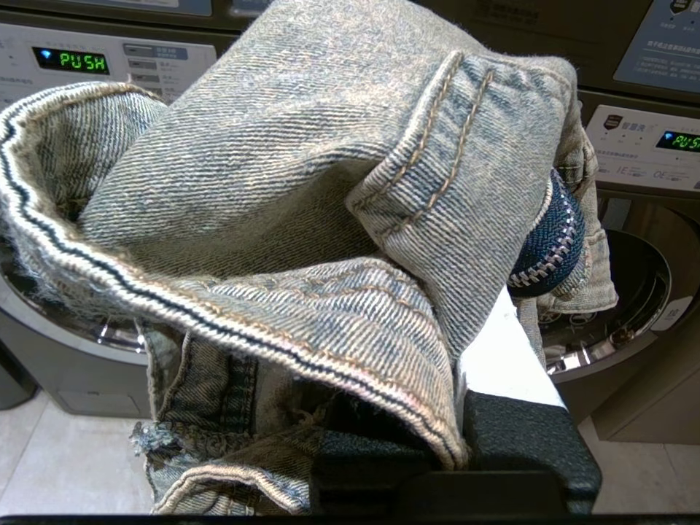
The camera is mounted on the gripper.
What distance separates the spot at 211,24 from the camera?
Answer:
About 49.9 cm.
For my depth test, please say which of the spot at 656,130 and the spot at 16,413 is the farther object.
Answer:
The spot at 16,413.
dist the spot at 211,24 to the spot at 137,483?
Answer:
About 104.0 cm.
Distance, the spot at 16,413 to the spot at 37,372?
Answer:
About 26.7 cm.
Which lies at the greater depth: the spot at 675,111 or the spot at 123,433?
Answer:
The spot at 123,433.
